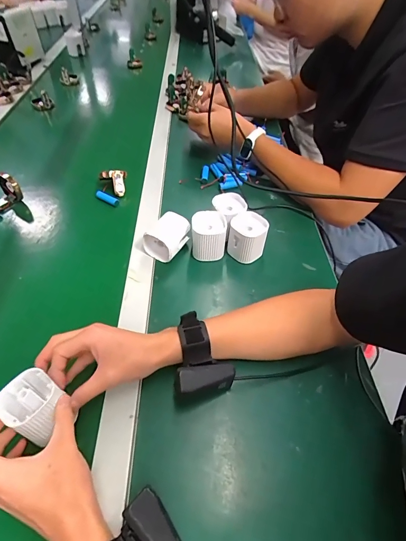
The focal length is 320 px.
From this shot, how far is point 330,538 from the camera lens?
31.7cm

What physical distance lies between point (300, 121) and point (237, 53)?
1.900 feet

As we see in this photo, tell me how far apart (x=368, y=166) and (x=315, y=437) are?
0.45 metres

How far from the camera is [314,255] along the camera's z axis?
0.57 meters

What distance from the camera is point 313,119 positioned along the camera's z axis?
110.8cm

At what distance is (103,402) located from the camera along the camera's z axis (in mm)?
375

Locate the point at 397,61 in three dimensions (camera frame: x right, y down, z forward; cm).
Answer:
(30.4, -32.6, 50.4)

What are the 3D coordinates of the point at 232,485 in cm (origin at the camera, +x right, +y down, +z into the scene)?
(3.1, 22.8, 34.2)

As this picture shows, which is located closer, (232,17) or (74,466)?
(74,466)

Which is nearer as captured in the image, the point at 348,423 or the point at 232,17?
the point at 348,423

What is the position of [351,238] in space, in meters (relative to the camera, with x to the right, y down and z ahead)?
(0.339, -0.074, 0.734)

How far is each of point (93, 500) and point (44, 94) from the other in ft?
3.34

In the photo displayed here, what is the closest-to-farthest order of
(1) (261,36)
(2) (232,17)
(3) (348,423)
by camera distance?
(3) (348,423) → (2) (232,17) → (1) (261,36)

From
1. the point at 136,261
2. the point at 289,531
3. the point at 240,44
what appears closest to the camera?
the point at 289,531

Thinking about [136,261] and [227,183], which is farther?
[227,183]

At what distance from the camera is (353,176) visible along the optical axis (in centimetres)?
58.4

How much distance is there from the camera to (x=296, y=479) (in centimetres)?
34.7

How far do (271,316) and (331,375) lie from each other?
0.11 m

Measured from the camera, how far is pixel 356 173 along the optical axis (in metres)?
0.58

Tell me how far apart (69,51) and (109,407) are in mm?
1490

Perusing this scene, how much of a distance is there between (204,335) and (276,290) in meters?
0.17

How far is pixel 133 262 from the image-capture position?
54.0 centimetres

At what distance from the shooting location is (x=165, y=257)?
0.53 meters
